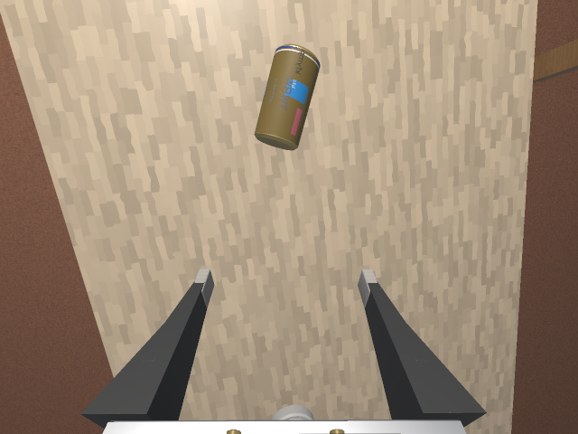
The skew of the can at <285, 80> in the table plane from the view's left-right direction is 74 degrees.
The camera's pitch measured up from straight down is 13 degrees.
